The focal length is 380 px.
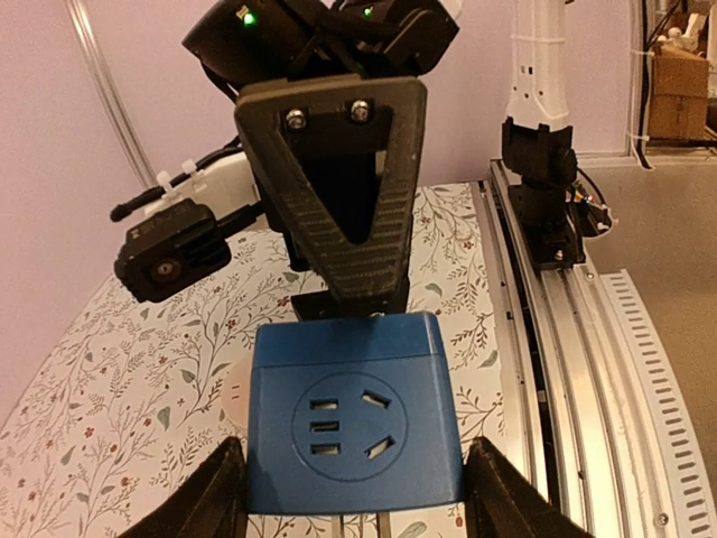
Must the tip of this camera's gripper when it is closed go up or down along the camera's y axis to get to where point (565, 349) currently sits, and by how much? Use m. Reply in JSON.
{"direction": "down", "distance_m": 0.030}

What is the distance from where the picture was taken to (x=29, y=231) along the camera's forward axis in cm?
49.8

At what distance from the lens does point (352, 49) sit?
0.204 m

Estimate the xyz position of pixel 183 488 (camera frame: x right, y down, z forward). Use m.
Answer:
(-0.037, 0.048, 0.066)

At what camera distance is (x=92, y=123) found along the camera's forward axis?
63.6 cm

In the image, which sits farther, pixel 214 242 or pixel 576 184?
pixel 576 184

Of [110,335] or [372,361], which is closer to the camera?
[372,361]

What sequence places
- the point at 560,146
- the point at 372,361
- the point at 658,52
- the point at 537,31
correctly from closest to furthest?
1. the point at 372,361
2. the point at 537,31
3. the point at 560,146
4. the point at 658,52

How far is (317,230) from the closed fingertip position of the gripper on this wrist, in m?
0.063

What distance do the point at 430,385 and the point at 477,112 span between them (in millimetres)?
627

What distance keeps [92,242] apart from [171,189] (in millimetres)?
647

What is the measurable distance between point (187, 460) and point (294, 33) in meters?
0.378

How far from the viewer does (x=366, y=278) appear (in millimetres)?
94

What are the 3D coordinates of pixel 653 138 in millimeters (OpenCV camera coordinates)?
(582, -243, 561)

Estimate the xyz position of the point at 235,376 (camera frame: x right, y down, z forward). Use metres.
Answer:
(-0.121, 0.115, 0.365)

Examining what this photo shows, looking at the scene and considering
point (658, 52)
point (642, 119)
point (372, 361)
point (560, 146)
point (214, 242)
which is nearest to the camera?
point (372, 361)

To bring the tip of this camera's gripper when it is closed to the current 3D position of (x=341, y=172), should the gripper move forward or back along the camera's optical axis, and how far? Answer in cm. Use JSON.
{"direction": "forward", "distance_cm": 3.8}

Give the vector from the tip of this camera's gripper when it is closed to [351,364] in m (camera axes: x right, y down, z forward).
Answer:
(-0.001, -0.025, 0.011)

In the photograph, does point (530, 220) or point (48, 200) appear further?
point (48, 200)

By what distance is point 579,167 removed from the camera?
1.872 ft

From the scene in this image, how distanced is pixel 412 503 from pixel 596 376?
0.302m

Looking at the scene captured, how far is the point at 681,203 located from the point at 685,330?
274 millimetres

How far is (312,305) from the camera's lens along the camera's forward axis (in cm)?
20.6

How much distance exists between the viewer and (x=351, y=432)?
0.302 feet

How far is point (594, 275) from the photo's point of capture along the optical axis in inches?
15.20

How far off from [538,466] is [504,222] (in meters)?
0.366

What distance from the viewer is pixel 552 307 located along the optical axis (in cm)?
37.0
